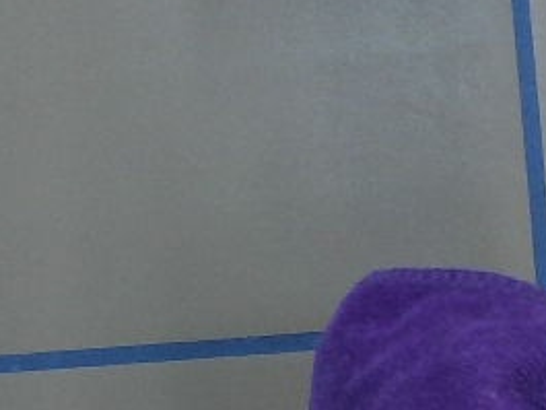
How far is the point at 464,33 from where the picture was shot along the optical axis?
0.541m

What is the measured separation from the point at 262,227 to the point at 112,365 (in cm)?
11.1

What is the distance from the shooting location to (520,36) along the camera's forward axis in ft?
1.757

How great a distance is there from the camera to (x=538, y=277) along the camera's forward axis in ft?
1.639

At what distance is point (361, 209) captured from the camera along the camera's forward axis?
526 millimetres

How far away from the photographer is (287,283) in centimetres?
52.3

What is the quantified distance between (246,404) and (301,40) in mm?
210

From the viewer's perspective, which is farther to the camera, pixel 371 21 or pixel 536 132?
pixel 371 21

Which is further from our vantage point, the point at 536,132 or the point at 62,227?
the point at 62,227

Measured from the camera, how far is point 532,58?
20.91 inches

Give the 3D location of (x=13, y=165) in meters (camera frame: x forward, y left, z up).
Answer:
(0.569, 0.147, 0.022)

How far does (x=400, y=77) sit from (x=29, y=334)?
0.825 feet

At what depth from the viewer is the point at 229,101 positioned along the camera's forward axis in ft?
1.824

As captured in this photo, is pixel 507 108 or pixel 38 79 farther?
pixel 38 79

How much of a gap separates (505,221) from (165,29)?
0.743 ft

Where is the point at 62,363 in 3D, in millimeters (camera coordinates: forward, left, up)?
(534, 115, -87)

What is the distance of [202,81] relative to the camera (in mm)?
562

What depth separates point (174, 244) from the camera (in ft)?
1.772

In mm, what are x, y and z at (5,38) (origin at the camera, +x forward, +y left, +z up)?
(590, 156, 97)

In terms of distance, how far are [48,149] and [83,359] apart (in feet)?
0.405

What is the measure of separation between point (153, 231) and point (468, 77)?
7.76 inches
